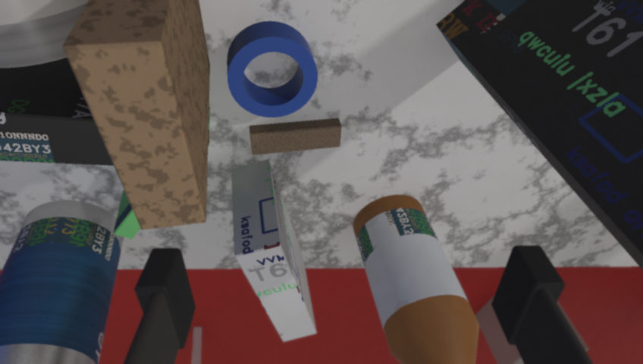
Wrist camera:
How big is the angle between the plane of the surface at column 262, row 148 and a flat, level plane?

Roughly 0 deg.

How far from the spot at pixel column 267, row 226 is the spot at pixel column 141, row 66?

Roughly 14.8 centimeters.

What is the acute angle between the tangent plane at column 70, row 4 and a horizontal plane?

Roughly 45 deg.

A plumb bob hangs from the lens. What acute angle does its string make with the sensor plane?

Roughly 45 deg.

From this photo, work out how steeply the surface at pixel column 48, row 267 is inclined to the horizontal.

Roughly 90 deg.

